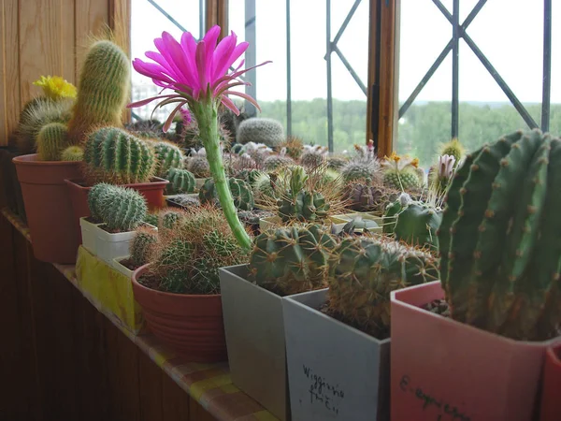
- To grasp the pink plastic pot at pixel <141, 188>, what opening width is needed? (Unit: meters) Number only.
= 0.100
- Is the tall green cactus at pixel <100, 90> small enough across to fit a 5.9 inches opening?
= Yes
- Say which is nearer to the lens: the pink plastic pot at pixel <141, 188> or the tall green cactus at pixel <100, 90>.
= pink plastic pot
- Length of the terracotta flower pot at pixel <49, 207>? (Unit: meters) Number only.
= 0.125
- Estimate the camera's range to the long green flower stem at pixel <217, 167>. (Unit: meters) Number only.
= 0.663
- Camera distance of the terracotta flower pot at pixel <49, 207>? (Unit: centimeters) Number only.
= 97.4
